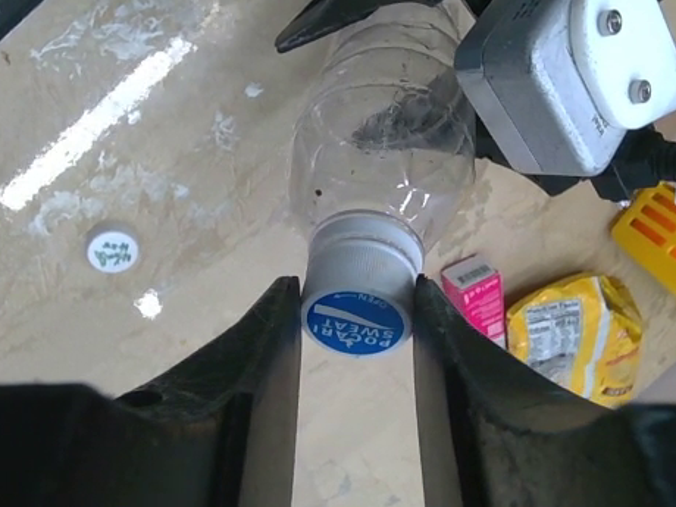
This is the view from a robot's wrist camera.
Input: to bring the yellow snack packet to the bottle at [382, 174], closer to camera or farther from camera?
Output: closer
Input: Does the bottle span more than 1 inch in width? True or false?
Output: True.
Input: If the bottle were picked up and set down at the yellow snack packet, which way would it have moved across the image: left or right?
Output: right
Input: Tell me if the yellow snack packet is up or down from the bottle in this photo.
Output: down
